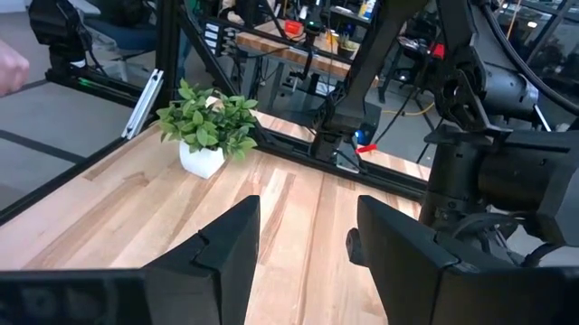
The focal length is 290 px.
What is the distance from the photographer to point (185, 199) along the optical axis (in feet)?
1.517

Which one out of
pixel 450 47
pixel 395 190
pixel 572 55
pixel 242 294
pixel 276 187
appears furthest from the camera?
pixel 572 55

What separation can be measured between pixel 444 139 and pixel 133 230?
38.7cm

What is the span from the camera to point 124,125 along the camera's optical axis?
24.63 inches

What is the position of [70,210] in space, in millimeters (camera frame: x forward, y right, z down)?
(389, -290, 67)

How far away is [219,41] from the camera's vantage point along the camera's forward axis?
161.6 centimetres

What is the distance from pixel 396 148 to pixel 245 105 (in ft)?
8.461

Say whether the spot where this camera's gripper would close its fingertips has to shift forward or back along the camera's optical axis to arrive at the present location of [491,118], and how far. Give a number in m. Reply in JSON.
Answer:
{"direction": "forward", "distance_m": 0.132}

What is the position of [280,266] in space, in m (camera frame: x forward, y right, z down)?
(0.403, -0.009, 0.146)

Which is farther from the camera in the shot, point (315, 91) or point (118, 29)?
point (315, 91)

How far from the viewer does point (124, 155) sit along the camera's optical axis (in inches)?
20.00

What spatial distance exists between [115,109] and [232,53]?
1088 mm

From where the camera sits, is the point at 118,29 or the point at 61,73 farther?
the point at 118,29

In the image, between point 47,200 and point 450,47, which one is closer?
point 450,47

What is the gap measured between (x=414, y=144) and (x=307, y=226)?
2833mm

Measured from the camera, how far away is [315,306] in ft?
1.200

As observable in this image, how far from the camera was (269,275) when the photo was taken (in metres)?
0.386

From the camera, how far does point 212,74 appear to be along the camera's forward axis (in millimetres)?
573

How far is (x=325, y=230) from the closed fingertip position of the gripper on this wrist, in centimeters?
38.8

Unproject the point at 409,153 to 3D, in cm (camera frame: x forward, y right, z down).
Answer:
(278.8, 116.3, -6.3)

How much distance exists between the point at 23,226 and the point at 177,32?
0.396 m

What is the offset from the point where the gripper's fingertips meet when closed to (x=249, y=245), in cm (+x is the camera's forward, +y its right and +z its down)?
(-2.4, -2.1, 0.6)

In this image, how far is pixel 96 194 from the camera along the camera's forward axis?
0.424m

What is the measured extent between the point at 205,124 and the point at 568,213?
0.393 metres

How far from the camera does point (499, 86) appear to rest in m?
0.240

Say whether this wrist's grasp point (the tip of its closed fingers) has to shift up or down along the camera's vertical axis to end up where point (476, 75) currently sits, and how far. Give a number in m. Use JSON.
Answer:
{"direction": "up", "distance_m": 0.091}

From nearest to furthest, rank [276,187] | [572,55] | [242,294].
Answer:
[242,294] → [276,187] → [572,55]
